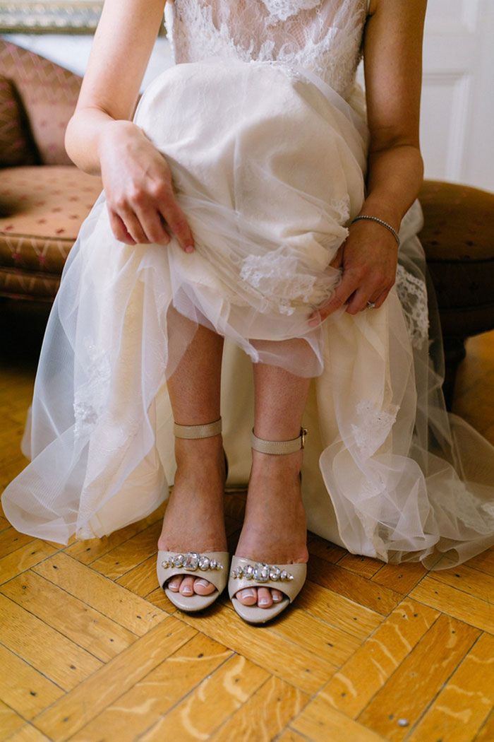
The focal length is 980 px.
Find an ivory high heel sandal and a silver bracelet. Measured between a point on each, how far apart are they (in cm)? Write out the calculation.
Ivory high heel sandal: pixel (193, 559), depth ≈ 112.9 cm
Silver bracelet: pixel (379, 222), depth ≈ 113.8 cm
Difference in the image plane ≈ 44.3 cm
Depth difference = 113.8 - 112.9 = 0.9 cm
Distance = sqrt(difference in the image plane^2 + depth difference^2) = sqrt(44.3^2 + 0.9^2) = 44.3 cm
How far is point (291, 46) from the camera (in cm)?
122.2
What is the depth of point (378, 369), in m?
1.145
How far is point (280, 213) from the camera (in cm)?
105.3
